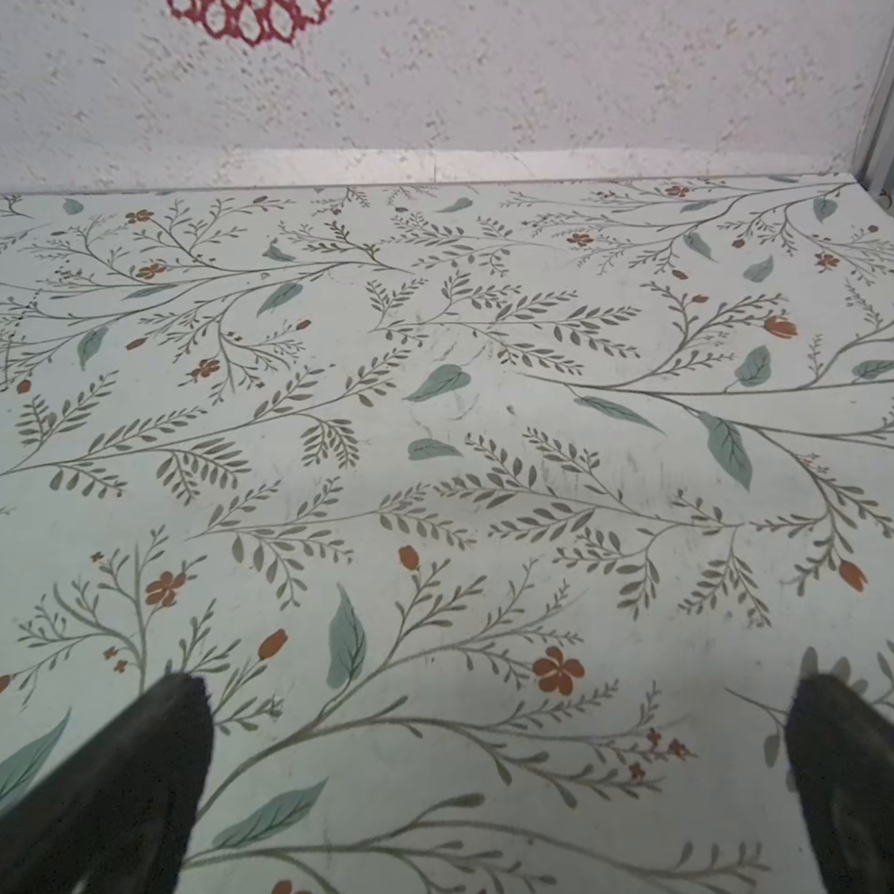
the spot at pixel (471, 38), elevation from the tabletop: 8 centimeters
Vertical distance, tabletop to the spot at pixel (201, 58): 7 centimeters
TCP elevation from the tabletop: 9 centimeters
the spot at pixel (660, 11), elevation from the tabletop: 9 centimeters
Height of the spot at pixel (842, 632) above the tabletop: 0 centimeters
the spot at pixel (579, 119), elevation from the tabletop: 2 centimeters
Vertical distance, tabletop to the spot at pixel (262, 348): 0 centimeters
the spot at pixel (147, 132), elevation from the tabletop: 2 centimeters
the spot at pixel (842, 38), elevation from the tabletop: 7 centimeters
